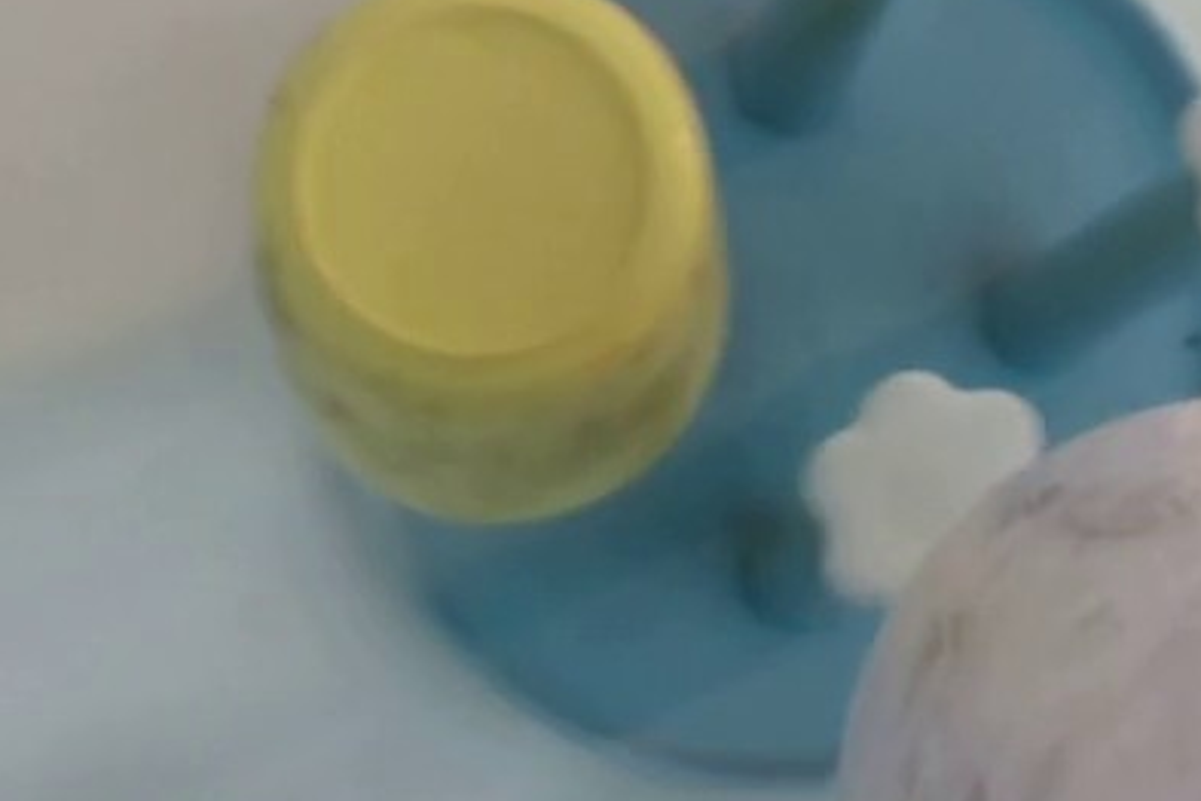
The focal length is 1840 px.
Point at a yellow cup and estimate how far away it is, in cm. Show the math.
Position in the image: (490, 224)
Opposite edges: (258, 276), (718, 210)
Span in the image = sqrt((718 - 258)^2 + (276 - 210)^2) = 465 px
True span ≈ 5.7 cm
Distance from the camera = focal length * true span / span in the image = 1840 * 5.7 / 465 = 22.6 cm
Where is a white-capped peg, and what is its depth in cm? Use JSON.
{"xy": [924, 472], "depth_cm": 23.0}
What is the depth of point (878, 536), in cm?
22.9
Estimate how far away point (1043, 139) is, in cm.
38.9
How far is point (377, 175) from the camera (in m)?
0.22
